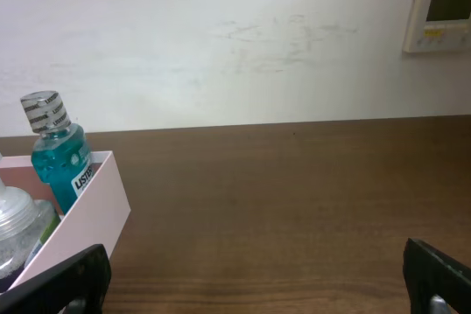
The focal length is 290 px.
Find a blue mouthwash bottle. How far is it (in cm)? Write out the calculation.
Position in the image: (61, 150)
Edge pixels: (31, 158), (85, 141)
Span in pixels = sqrt((85 - 31)^2 + (158 - 141)^2) = 57 px
Real span ≈ 5.2 cm
Distance = focal length * real span / span in pixels = 290 * 5.2 / 57 = 26.5 cm
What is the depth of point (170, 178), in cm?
45.2
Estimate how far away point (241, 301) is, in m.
0.265
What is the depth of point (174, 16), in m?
0.514
